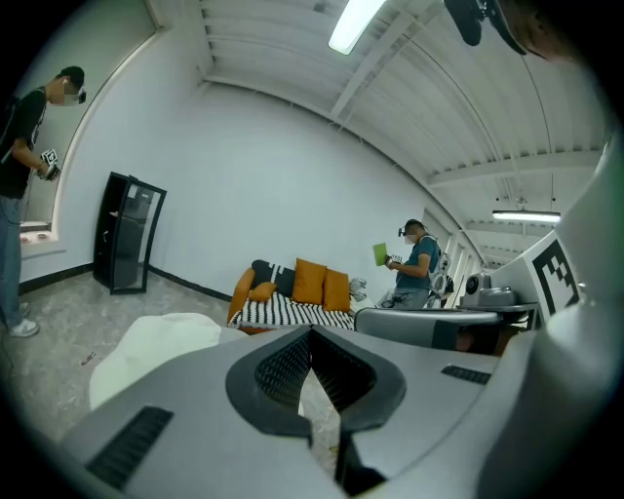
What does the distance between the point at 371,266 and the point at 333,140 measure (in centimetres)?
185.4

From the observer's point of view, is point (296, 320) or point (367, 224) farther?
point (367, 224)

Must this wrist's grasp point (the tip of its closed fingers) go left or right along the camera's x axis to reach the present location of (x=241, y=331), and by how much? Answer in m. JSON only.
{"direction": "left", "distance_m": 0.385}

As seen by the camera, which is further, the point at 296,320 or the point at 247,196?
the point at 247,196

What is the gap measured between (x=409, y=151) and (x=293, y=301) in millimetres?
2640

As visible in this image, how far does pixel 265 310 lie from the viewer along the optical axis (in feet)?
3.783

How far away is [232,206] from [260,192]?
360 mm

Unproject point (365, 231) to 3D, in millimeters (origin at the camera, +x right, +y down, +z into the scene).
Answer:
(755, -278, 1974)

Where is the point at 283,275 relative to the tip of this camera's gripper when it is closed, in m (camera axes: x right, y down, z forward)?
(-0.330, 0.226, 1.572)

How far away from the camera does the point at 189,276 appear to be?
1.484m

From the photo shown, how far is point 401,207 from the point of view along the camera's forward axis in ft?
6.870

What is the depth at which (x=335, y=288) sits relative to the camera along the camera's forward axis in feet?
5.649

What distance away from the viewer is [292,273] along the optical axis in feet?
5.708

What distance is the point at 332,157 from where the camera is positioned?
5.685 ft

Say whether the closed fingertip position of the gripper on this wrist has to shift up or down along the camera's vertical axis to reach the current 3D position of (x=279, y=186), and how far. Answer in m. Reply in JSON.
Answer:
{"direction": "up", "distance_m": 0.815}

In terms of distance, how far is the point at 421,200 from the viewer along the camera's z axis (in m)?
2.200

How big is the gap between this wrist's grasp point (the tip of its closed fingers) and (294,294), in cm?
151.8

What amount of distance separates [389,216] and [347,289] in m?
1.275

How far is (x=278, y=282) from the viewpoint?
1.623m

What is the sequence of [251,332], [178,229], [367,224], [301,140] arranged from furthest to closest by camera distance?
[367,224] → [301,140] → [178,229] → [251,332]

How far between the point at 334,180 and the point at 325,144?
516mm

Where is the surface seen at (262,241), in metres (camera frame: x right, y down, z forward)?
(-0.560, -0.118, 1.664)

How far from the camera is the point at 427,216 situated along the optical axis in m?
2.436

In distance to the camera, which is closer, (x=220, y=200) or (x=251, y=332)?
(x=251, y=332)

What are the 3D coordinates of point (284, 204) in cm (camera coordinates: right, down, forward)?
(-31.4, -55.5, 167.0)

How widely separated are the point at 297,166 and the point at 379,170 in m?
1.228

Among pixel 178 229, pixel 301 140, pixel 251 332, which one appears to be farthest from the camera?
pixel 301 140
